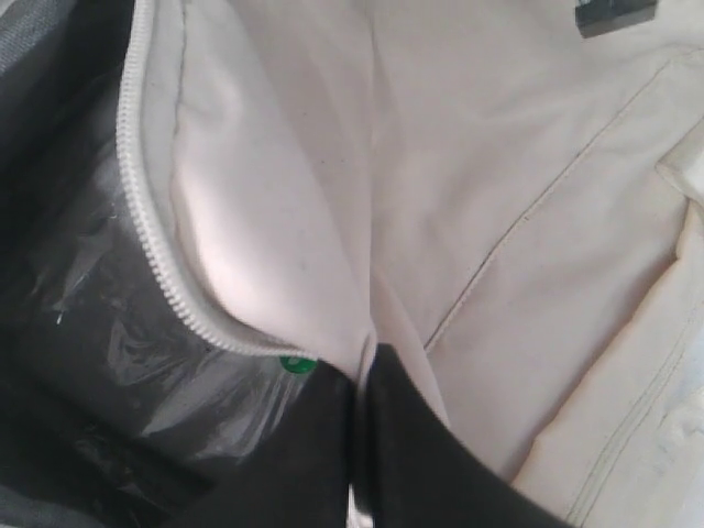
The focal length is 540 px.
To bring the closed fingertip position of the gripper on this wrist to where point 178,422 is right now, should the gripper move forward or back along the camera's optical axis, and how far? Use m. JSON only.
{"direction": "forward", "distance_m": 0.111}

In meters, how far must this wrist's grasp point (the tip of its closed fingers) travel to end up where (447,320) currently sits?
0.14

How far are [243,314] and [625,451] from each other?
23.3 cm

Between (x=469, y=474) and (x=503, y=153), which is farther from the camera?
(x=503, y=153)

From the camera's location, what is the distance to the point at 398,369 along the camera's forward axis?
0.10m

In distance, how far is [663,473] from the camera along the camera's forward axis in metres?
0.33

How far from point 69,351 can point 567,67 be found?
27.2 cm

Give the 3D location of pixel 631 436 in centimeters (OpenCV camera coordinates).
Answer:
(13.6, 9.5, 26.4)

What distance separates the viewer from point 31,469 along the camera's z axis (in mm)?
211

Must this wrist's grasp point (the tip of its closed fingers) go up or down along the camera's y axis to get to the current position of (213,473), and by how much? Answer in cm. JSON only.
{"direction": "down", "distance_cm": 6.7}

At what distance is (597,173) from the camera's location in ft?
0.92

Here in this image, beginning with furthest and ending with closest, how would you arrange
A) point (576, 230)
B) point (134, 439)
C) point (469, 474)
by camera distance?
point (576, 230), point (134, 439), point (469, 474)

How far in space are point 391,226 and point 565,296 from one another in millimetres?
92

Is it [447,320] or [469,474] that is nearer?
[469,474]

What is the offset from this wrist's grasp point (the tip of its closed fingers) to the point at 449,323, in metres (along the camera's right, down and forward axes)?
(0.044, 0.007, 0.132)

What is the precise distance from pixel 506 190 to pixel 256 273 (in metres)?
0.19

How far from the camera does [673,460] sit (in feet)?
1.08

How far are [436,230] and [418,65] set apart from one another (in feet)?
0.27

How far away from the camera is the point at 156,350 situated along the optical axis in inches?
9.16

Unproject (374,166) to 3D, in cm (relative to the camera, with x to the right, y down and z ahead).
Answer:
(1.1, -3.4, 25.6)

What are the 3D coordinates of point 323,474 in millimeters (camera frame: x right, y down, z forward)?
(-3, 30, 70)

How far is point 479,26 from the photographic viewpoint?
0.899 ft

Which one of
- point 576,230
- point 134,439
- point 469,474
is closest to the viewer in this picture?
point 469,474

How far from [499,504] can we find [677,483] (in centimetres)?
33.9

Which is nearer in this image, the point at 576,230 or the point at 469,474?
the point at 469,474

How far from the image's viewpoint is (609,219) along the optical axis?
27.7 centimetres

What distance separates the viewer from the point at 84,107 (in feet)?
0.81
